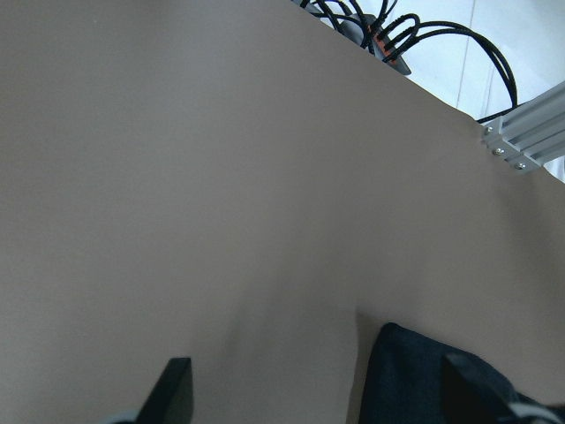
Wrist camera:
distance to point 425,177 minus distance to point 389,405: 10cm.
point 382,59 distance to camera: 45cm.
viewer distance to point 343,173: 37cm.
